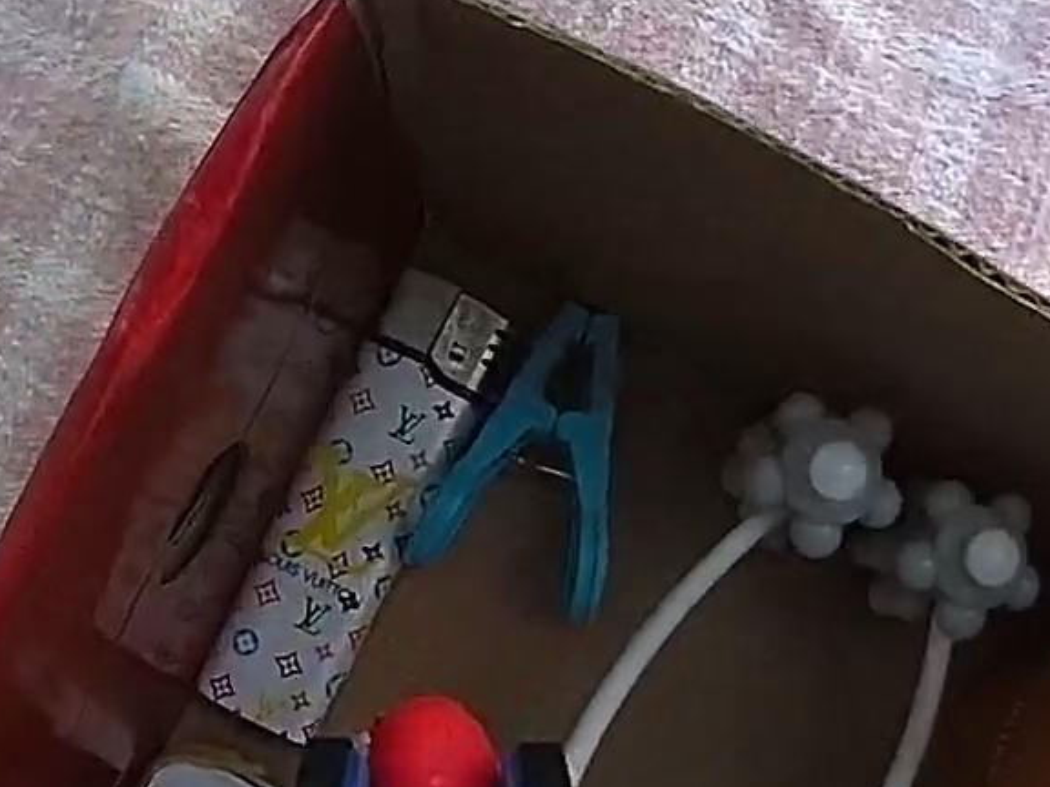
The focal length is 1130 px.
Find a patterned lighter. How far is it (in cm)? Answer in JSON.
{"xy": [292, 634], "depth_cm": 17.7}
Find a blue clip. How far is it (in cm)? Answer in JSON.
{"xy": [524, 412], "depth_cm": 17.5}
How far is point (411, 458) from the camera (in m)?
0.178
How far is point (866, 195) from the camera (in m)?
0.104
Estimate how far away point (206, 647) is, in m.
0.177
